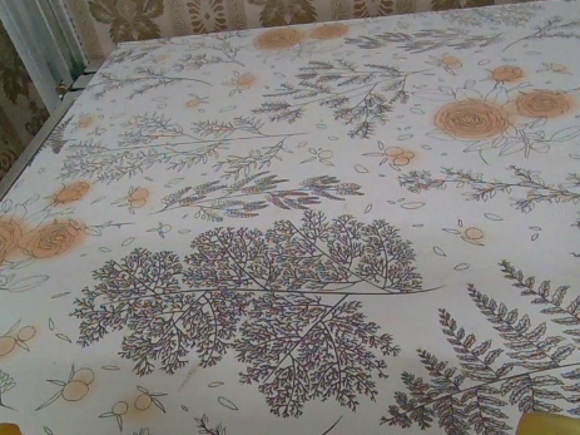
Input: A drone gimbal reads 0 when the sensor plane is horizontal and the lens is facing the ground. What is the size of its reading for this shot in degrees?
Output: 48
